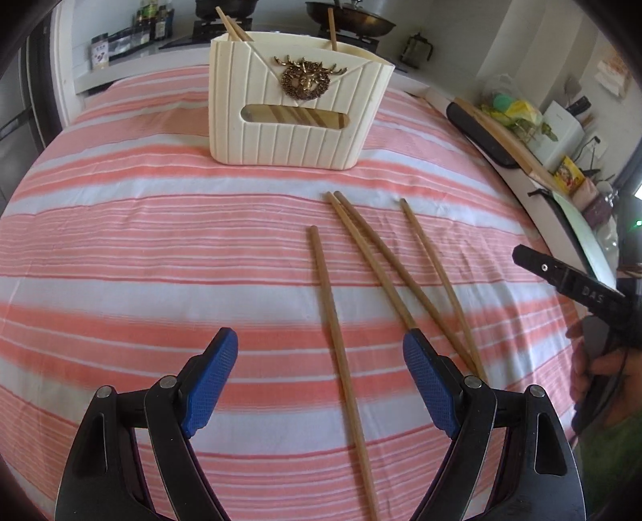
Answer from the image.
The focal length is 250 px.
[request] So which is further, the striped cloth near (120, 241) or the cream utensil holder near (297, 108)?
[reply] the cream utensil holder
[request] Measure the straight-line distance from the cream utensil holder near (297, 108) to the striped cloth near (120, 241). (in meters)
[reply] about 0.181 meters
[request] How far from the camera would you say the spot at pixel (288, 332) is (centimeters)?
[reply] about 14.8 centimeters
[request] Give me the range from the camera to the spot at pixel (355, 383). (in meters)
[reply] about 0.139 meters
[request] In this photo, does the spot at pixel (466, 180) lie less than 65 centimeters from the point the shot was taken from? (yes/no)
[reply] yes
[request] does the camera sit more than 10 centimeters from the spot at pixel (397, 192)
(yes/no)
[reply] yes
